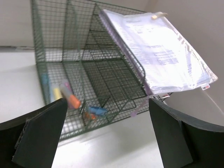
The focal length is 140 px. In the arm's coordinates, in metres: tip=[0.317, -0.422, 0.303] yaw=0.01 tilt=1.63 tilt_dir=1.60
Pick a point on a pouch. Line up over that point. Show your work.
Pouch: at (161, 56)
Where the gripper would land: (71, 163)
Gap right in the image ≈ 0.180 m
Gap up in the image ≈ 0.247 m
Image right, in the arm's axes = (cos(yaw), sin(yaw)) = (cos(0.01), sin(0.01)) = (1.000, 0.010)
Image up, in the arm's axes = (-sin(yaw), cos(yaw)) = (-0.010, 1.000)
Move = gap right · image right + gap up · image up = 0.180 · (1.000, 0.010) + 0.247 · (-0.010, 1.000) = (0.178, 0.249) m
Goal = tip + move = (0.317, -0.422) + (0.178, 0.249) = (0.495, -0.173) m
Length of the move = √(0.178² + 0.249²) = 0.306 m
Lined up already (within 0.02 m)? 0.306 ≥ 0.02, so no
